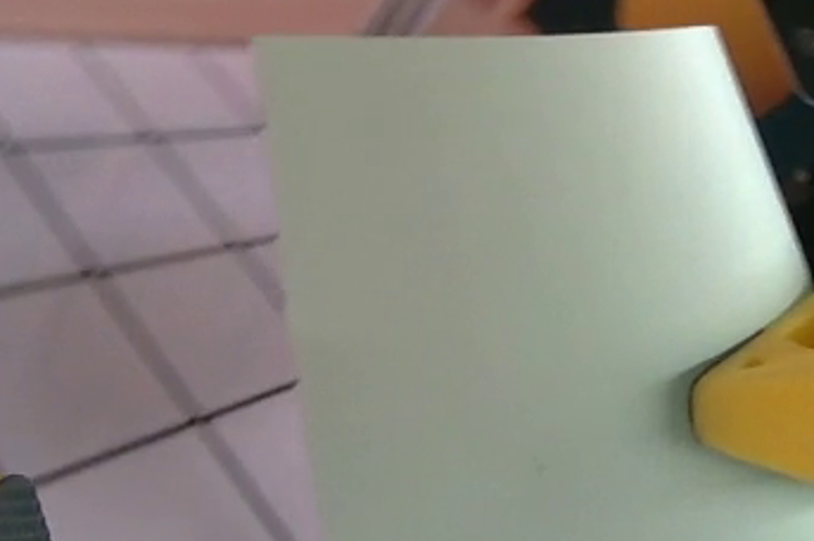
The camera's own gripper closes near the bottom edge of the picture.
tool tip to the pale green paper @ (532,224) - 4.4 inches
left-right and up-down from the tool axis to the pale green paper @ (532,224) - right: 0.6 inches, down: 1.0 inches
